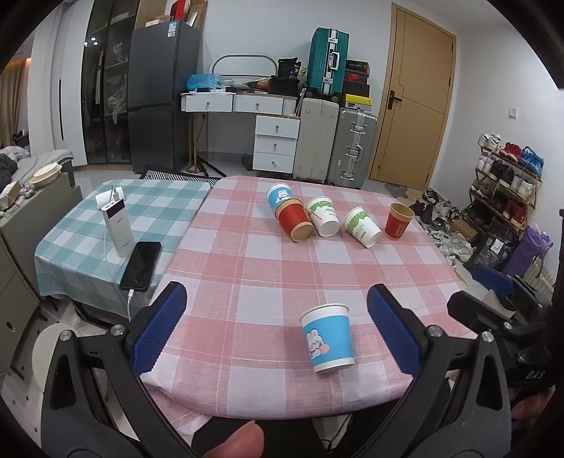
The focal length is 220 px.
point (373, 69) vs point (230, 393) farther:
point (373, 69)
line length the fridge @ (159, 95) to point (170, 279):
1.804 m
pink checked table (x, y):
(268, 268)
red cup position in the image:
(397, 221)
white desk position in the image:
(254, 106)
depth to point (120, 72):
1.341 m
